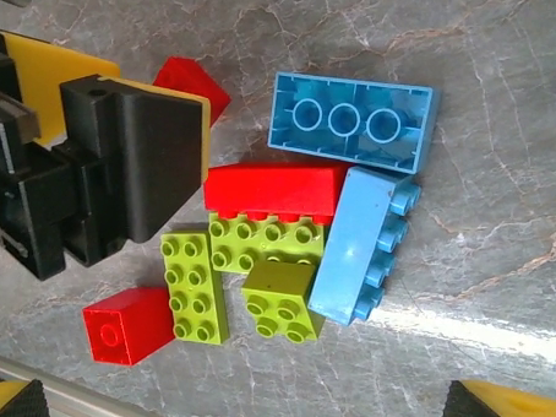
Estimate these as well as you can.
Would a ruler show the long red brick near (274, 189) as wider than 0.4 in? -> Yep
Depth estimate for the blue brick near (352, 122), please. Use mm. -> Roughly 195 mm
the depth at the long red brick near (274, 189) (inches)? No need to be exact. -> Roughly 8 in
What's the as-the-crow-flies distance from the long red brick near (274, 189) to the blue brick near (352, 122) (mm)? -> Roughly 42 mm
